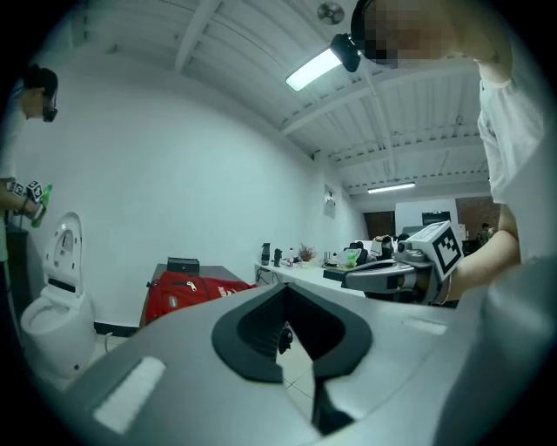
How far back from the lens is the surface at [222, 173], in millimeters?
1228 millimeters

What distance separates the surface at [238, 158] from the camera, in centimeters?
135 centimeters

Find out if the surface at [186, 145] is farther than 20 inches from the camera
Yes

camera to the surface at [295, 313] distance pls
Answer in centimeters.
9 centimeters

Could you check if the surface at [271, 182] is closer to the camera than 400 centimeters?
Yes

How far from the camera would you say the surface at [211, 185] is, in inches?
45 inches

